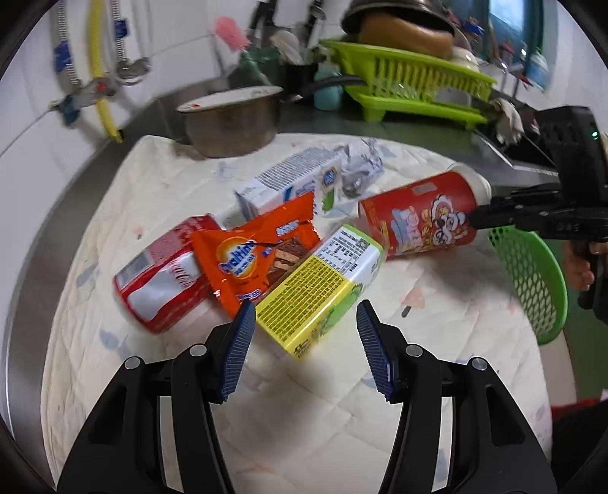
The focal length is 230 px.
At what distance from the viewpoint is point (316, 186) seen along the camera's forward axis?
22.3cm

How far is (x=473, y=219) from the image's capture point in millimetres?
163

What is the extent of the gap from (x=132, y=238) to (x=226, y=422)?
0.26m

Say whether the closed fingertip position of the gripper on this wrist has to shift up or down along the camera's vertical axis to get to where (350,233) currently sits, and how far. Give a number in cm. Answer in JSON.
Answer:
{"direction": "up", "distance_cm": 4.4}

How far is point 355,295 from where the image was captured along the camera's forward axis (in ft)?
0.56

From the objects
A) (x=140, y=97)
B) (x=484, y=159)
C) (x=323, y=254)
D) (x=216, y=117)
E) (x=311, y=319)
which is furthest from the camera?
(x=484, y=159)

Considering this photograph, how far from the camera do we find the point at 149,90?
346 mm

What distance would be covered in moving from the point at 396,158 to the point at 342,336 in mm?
289

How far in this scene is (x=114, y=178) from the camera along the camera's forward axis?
0.827 feet

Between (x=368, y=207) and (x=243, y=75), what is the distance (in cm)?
45.7

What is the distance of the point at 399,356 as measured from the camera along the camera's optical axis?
0.244ft

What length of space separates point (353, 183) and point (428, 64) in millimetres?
360

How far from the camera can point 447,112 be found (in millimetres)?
406

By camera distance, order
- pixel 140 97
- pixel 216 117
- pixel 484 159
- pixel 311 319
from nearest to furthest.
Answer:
pixel 311 319 < pixel 216 117 < pixel 140 97 < pixel 484 159

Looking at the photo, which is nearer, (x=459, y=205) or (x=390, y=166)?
(x=459, y=205)

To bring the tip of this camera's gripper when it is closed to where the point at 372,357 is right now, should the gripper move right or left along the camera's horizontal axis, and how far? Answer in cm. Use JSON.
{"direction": "right", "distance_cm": 2.8}

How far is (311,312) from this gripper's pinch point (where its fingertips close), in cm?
1.2

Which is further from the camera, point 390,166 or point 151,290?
point 390,166

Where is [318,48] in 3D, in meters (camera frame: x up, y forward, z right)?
(0.452, 0.394, 0.028)

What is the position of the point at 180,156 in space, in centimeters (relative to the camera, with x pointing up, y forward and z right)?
(16.9, 37.3, -23.7)

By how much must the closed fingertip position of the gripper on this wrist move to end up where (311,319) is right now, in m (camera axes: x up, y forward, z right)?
(-0.010, 0.007, 0.003)

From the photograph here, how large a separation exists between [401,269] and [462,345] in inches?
3.90

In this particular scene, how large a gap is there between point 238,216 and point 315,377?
7.70 inches

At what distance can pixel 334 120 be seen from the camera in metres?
0.45

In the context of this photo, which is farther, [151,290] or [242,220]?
[242,220]

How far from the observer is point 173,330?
0.602 feet

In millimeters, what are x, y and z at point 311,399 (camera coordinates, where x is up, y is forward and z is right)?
(-117, 150, 4)
